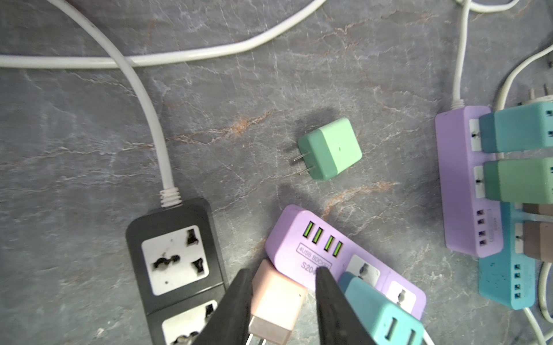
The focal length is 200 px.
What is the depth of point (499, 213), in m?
0.226
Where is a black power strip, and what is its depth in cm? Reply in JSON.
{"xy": [173, 259], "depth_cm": 12.7}
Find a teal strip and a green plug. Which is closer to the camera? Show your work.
Teal strip: at (503, 269), depth: about 23.4 cm
Green plug: at (329, 149), depth: about 16.7 cm
Compare the depths: 16.7 < 23.4
Closer: green plug
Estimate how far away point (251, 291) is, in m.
0.094
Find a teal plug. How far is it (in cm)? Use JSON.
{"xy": [376, 310], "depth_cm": 12.3}
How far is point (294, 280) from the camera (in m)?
0.151
